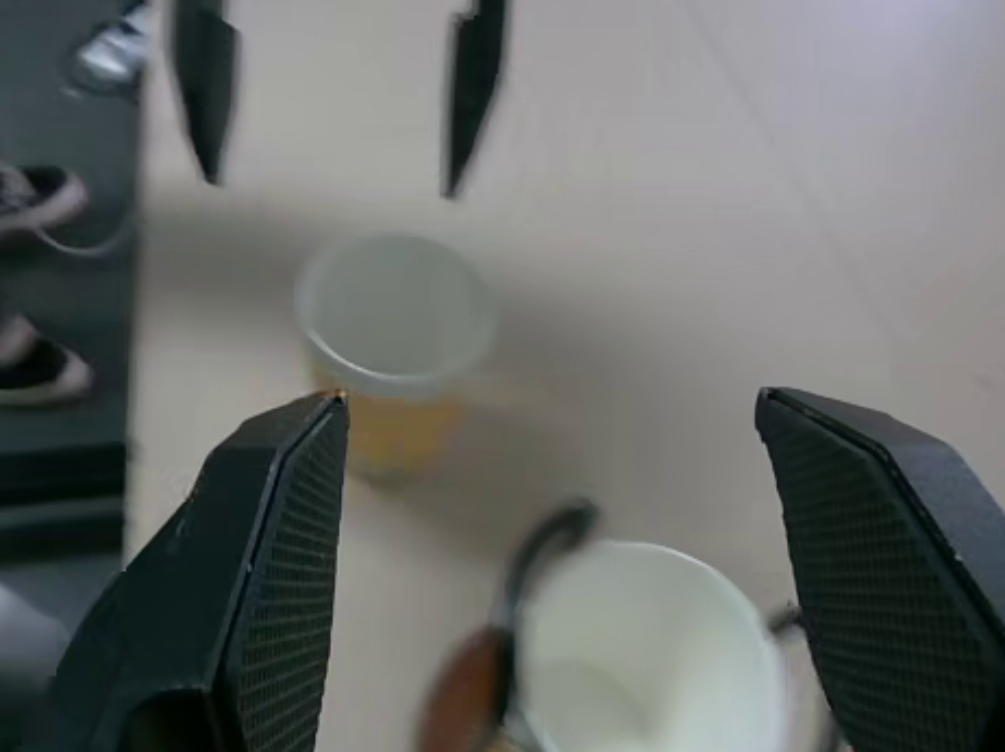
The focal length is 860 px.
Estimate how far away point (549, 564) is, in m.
0.249
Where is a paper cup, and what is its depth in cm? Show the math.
Position in the image: (399, 318)
Edge pixels: (370, 238), (441, 448)
Size in the image = √((441 − 370)² + (448 − 238)²) = 222 px
Actual size ≈ 9.6 cm
Distance = focal length × actual size ÷ size in the image = 860 × 9.6 ÷ 222 = 37.2 cm
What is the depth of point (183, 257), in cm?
42.8
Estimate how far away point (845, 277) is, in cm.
50.5
